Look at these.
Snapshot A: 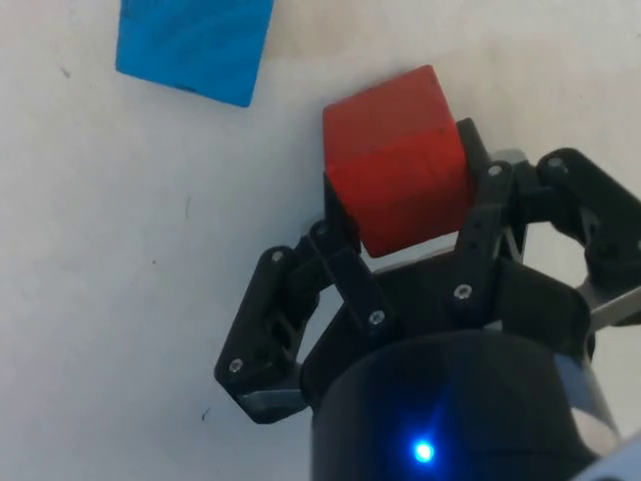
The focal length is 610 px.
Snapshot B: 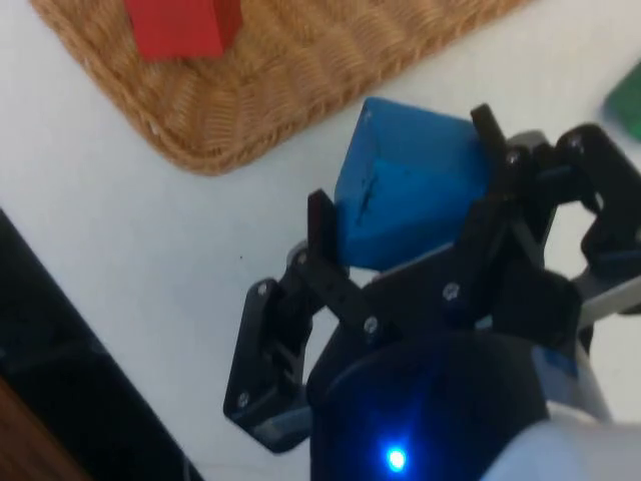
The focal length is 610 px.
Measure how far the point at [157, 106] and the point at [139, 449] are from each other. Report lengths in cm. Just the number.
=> 171.9
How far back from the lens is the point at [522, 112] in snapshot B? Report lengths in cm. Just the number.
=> 41.5
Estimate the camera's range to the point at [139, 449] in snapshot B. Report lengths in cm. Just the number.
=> 188.5
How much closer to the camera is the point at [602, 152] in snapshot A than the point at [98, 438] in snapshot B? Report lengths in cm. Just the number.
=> 157.2
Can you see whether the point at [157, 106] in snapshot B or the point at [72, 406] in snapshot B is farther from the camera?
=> point at [72, 406] in snapshot B
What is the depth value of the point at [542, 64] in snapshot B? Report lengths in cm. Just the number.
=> 39.4
